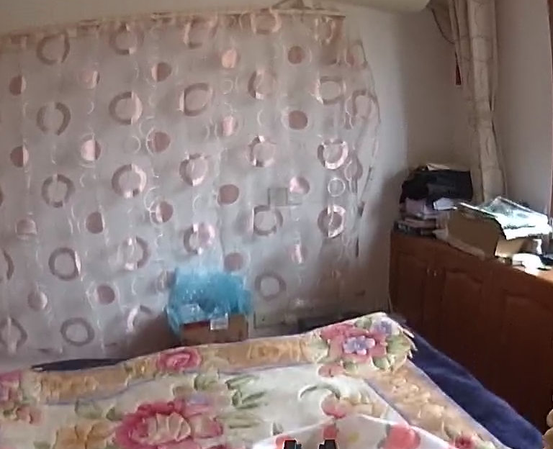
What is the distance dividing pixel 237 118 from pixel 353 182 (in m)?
0.642

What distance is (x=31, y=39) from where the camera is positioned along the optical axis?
1.661 metres

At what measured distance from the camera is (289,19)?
2.000 meters

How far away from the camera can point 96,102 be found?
1.794 m

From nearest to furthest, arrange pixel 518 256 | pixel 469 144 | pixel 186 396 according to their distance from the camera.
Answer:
1. pixel 186 396
2. pixel 518 256
3. pixel 469 144

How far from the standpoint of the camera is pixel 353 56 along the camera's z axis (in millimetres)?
2121

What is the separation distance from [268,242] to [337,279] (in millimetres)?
407

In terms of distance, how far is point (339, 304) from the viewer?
2.234 m

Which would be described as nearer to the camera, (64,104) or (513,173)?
(64,104)

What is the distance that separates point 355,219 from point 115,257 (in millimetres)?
1171

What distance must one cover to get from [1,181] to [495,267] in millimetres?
2107

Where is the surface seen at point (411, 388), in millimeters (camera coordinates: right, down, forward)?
(369, 436, 1105)

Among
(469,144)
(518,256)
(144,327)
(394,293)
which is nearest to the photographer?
(518,256)

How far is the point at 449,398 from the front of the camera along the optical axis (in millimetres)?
1036

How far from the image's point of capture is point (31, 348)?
1.793 metres

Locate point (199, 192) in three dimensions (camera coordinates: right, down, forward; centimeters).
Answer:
(-34.6, -15.4, 200.9)

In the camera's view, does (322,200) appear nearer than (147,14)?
No

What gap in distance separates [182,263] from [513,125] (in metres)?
1.734

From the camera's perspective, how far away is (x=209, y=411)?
1035 millimetres

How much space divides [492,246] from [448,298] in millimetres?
374

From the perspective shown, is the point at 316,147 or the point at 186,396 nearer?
the point at 186,396

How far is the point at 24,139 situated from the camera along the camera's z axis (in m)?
1.703

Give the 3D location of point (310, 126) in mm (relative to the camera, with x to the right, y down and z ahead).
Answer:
(155, -477, 2095)
